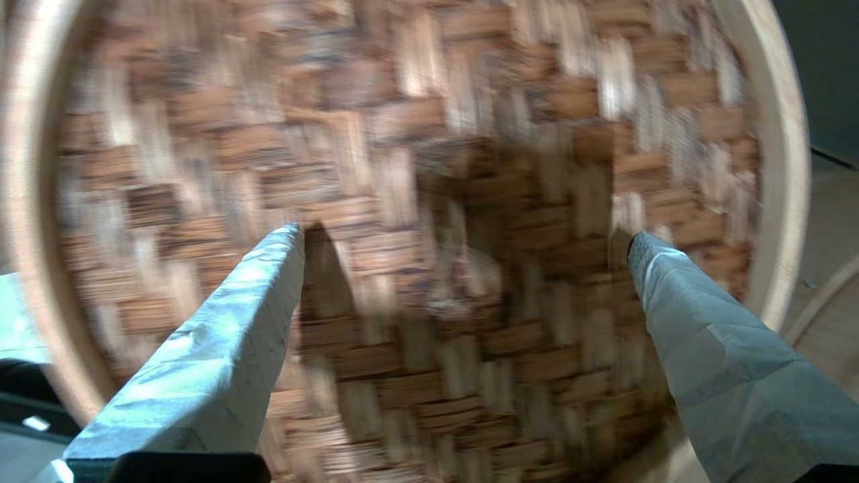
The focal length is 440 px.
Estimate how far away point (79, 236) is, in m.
0.145
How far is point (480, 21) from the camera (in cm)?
13.3
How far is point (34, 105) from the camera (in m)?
0.131
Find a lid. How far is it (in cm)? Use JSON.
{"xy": [415, 134], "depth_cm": 13.7}
